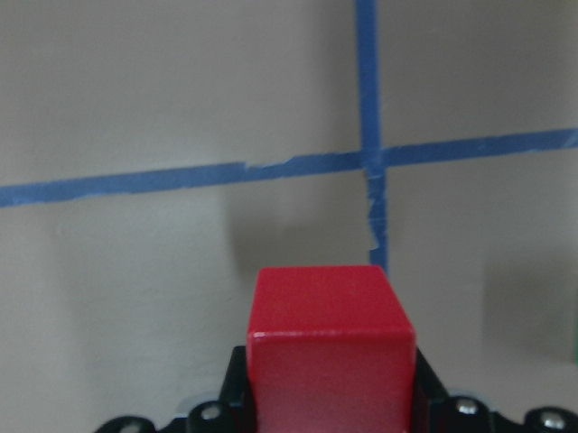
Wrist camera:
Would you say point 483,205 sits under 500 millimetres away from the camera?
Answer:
Yes
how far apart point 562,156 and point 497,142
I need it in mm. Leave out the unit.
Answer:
37
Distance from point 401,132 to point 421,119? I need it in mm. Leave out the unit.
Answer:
11
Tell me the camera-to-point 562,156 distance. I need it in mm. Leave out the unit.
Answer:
218
